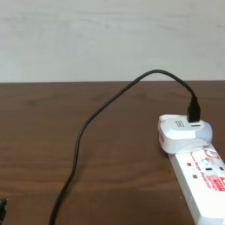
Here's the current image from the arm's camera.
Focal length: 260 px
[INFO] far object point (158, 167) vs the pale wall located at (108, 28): pale wall located at (108, 28)
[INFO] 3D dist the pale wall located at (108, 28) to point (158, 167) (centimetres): 34.6
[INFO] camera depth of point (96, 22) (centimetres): 56.0
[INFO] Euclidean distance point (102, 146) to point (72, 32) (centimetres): 29.3
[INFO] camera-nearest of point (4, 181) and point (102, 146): point (4, 181)
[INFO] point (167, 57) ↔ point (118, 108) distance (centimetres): 20.0
